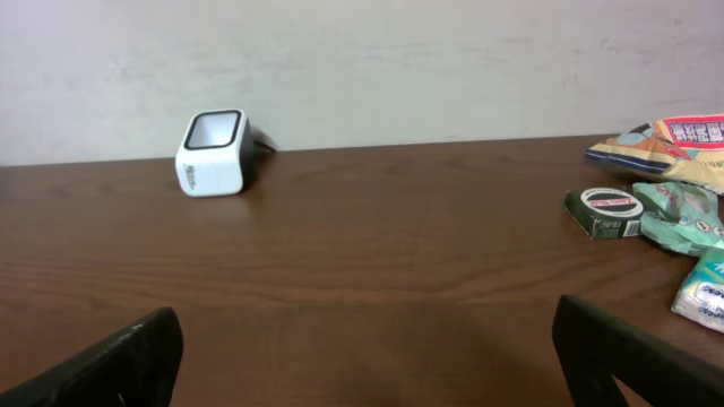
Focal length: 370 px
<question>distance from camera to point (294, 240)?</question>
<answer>Depth: 412 millimeters.</answer>
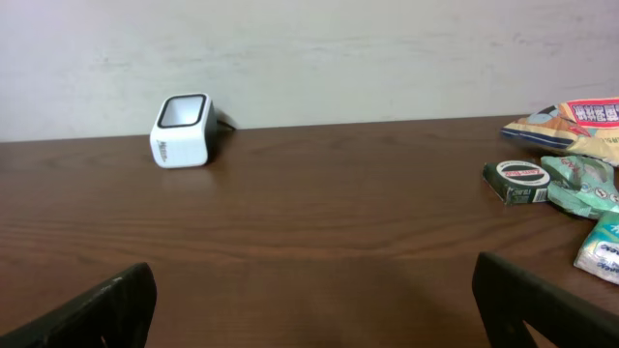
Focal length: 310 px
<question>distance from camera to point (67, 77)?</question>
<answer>Depth: 600 millimeters.</answer>
